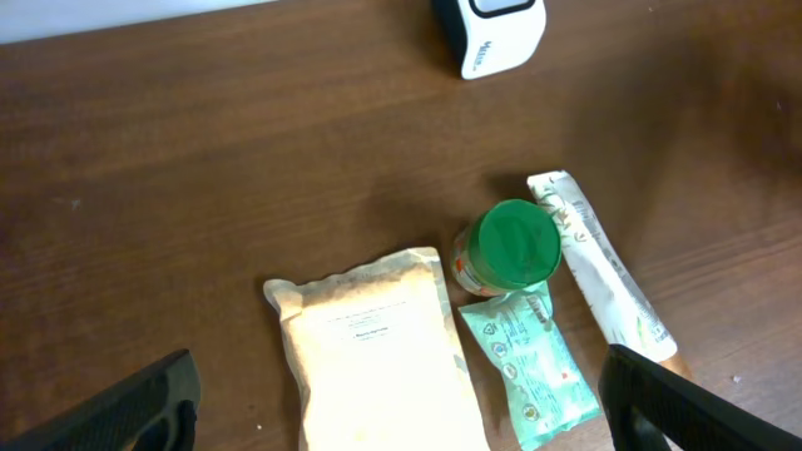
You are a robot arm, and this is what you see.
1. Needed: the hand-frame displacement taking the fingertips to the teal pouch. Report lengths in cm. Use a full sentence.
Along the gripper's own axes, the teal pouch is offset from the fingertips by 12.1 cm to the right, 19.5 cm down and 15.6 cm forward.
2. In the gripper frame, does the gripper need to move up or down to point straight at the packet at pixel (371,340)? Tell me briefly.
Move down.
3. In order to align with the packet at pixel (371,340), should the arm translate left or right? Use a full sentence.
In the photo, the packet at pixel (371,340) is found to the left of the gripper.
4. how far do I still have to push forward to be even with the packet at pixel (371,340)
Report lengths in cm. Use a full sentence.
The gripper's remaining advance to be level with the packet at pixel (371,340) is 18.1 cm.
